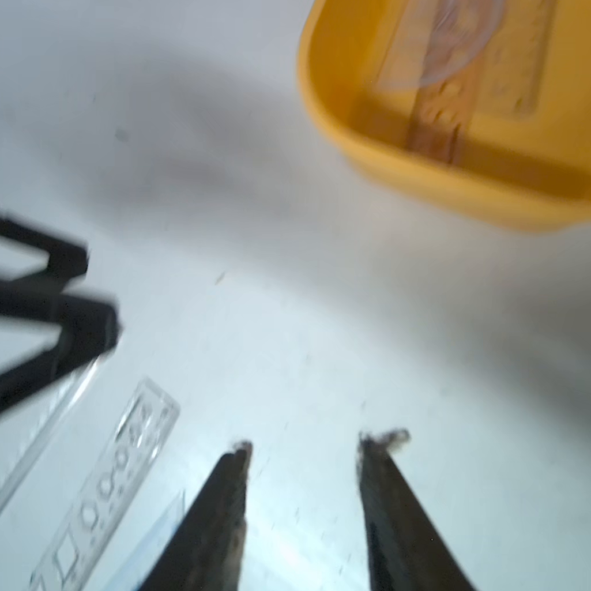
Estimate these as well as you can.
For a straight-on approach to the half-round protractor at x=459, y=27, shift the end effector 0.092 m to the right and 0.096 m up.
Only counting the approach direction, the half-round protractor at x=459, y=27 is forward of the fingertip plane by 0.198 m.
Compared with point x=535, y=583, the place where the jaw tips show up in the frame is higher.
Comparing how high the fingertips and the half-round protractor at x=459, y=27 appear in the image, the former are lower.
